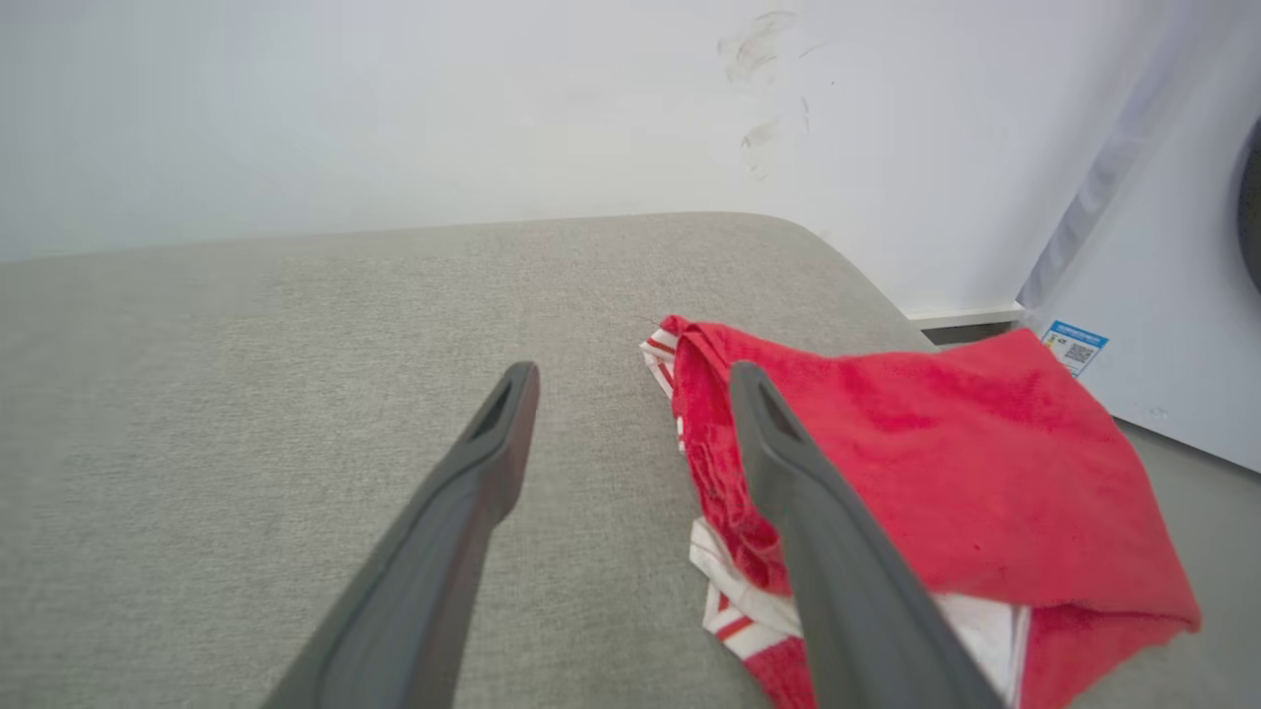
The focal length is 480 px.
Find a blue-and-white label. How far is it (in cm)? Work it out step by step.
Location: (1075, 346)
Edges: (1053, 323), (1092, 359)
Size in the image = sqrt((1092 - 1053)**2 + (359 - 323)**2) = 53 px
Actual size ~ 7.9 cm
Distance = focal length * actual size / size in the image = 480 * 7.9 / 53 = 71.5 cm
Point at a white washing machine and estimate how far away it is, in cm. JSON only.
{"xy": [1140, 296], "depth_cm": 64.9}
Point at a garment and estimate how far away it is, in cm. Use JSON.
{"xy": [987, 461], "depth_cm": 18.6}
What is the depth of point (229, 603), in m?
0.161
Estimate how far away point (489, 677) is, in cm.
15.2
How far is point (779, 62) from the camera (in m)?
0.516
